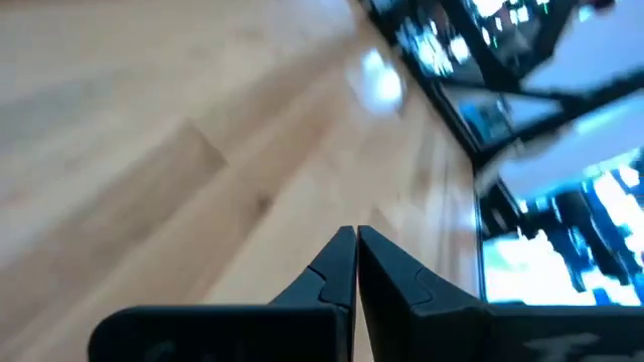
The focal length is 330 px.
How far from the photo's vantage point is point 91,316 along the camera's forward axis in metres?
0.142

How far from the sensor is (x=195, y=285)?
0.180 meters

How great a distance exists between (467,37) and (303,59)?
438mm

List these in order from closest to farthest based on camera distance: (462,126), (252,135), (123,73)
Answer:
(123,73)
(252,135)
(462,126)

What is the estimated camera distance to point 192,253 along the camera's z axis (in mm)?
187

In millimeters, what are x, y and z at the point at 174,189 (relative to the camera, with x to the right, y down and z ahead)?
(-90, 3, 195)

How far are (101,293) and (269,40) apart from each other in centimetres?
28.2

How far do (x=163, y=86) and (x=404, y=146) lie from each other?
1.151ft

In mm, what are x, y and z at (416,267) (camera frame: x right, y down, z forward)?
(21, 19, 74)

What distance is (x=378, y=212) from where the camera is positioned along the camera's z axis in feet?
1.163

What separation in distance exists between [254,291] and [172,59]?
17.5 cm

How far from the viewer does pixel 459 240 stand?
0.489 m

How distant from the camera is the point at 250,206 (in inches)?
9.10

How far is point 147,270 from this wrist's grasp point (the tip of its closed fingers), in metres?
0.118

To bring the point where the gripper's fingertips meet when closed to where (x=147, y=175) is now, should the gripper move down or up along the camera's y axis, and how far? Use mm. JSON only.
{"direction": "up", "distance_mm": 24}

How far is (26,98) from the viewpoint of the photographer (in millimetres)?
159

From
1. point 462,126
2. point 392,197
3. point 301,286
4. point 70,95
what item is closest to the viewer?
point 301,286

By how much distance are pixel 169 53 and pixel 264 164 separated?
106 mm

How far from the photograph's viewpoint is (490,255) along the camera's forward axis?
569 millimetres

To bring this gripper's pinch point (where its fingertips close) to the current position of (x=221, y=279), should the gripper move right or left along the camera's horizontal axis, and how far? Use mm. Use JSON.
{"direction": "left", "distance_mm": 72}

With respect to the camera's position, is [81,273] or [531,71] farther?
[531,71]

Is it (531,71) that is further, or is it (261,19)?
(531,71)

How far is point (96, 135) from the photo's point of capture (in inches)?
6.91

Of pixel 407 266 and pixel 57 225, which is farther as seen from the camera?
pixel 57 225

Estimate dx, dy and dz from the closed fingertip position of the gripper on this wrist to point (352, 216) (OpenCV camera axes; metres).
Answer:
(0.017, 0.012, 0.207)

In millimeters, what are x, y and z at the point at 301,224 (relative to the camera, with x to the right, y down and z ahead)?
(-19, 32, 261)

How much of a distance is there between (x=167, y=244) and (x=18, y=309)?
0.064m
